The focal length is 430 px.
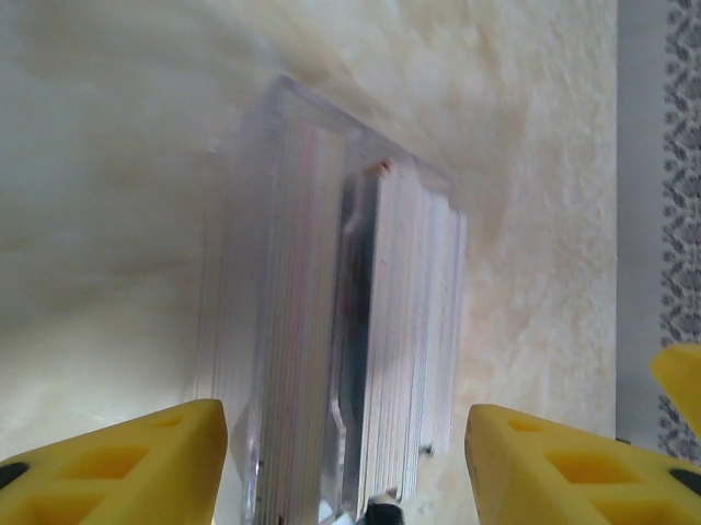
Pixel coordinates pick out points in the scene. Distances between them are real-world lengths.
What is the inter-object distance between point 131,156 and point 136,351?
0.190 ft

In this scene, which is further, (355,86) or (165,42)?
(355,86)

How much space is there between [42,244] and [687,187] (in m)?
0.674

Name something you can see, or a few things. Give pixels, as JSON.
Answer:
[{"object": "clear case", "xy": [330, 306]}]

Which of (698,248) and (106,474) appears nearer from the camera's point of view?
(106,474)

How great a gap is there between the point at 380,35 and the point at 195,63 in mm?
101

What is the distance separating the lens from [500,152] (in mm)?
295

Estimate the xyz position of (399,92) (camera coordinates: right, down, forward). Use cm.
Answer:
(2.8, -8.7, 21.4)

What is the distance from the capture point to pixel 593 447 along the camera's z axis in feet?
0.231

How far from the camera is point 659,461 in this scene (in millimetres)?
66

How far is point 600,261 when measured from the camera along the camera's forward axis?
49.1cm

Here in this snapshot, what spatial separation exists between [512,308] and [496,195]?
87 mm

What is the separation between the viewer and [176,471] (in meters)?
0.068

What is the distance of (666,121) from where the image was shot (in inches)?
21.30

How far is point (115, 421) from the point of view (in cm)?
12.5

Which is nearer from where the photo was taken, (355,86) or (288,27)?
(288,27)

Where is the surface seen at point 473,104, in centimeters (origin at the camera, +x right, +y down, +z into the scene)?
(8.1, -10.1, 26.7)

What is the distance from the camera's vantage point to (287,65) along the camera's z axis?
0.539 ft
